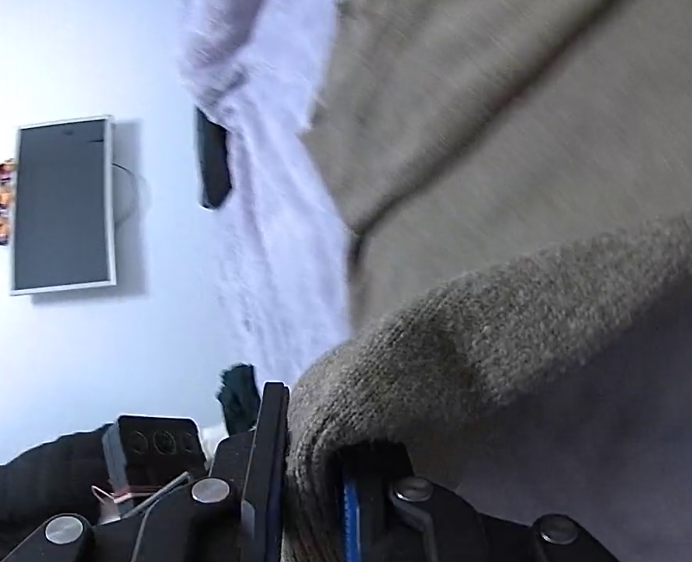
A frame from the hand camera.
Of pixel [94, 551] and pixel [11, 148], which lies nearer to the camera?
Pixel [94, 551]
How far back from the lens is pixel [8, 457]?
1.36 m
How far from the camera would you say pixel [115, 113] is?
1.79 m
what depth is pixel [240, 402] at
0.93 m
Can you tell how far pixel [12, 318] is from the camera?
1.49 m
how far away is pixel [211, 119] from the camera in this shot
0.86 m
